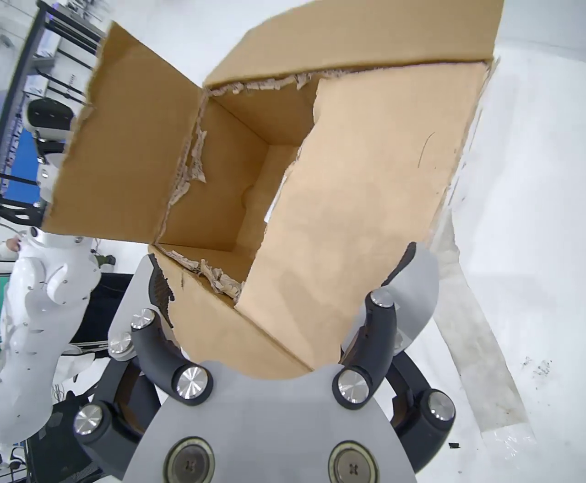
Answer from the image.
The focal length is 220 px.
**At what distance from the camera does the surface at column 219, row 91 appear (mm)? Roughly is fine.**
about 277 mm

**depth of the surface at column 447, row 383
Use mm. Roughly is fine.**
about 226 mm

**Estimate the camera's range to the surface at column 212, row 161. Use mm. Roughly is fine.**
about 335 mm

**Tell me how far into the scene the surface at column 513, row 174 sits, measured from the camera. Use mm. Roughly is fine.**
about 215 mm

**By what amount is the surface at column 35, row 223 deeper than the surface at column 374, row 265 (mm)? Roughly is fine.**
about 118 mm

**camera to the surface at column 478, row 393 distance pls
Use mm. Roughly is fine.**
about 208 mm

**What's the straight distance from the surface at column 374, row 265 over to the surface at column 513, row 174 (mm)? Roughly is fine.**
about 223 mm

